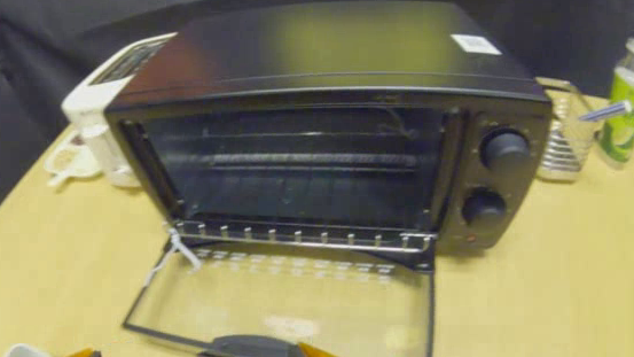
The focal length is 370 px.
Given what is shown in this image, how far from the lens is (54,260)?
38.3 centimetres

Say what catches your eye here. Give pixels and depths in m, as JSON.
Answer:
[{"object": "door handle", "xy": [248, 350], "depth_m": 0.283}]

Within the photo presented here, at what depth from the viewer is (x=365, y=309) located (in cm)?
32.3

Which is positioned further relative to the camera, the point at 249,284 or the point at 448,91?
the point at 249,284

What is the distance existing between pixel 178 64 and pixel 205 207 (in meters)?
0.172

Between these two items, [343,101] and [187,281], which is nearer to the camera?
[343,101]

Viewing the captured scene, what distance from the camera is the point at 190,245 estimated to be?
38.3cm

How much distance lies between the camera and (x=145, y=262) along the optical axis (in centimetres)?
38.4

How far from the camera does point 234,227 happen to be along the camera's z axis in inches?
13.84

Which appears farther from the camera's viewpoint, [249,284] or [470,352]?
[249,284]

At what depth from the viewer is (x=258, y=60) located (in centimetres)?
28.6

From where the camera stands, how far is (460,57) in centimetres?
26.1

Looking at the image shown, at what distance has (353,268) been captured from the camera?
1.199 ft

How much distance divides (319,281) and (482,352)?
185 millimetres

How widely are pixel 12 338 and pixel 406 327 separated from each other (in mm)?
428

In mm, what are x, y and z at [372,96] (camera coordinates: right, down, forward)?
(38, -60, 235)

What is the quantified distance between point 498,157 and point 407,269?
0.171 m

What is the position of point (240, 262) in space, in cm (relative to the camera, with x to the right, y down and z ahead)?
(-7.9, 10.2, 37.8)
